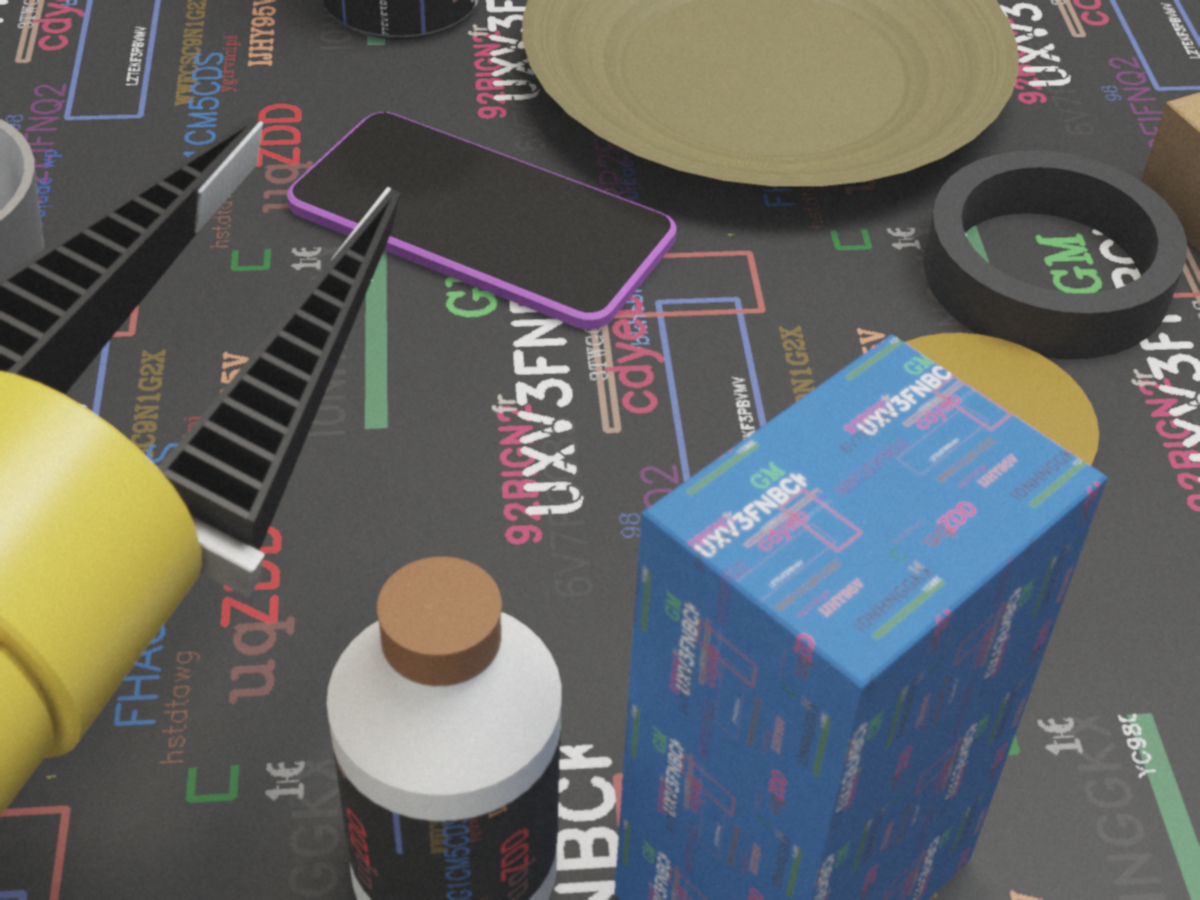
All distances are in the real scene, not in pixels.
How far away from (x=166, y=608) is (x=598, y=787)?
0.570ft

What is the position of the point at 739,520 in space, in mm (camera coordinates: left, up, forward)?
(-30, -15, 383)

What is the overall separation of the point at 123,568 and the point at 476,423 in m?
0.259

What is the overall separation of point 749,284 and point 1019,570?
32.0cm

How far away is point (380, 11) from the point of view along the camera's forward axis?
784 mm

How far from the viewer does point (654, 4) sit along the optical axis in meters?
0.814

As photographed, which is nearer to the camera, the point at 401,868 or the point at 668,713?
the point at 668,713

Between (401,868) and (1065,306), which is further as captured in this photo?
(1065,306)

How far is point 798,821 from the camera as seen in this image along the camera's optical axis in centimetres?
40.3

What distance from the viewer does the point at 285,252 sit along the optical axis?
0.697 metres

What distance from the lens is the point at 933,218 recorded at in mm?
686

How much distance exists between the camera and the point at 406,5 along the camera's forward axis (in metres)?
0.782

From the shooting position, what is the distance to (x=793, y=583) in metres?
0.372

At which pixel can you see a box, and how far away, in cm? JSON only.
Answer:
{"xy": [842, 640], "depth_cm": 36.2}

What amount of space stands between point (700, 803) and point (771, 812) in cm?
3.0

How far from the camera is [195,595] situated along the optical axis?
1.898 ft

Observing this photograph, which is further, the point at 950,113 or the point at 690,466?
the point at 950,113

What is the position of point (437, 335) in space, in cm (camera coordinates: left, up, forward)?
(6.2, 4.3, 66.7)
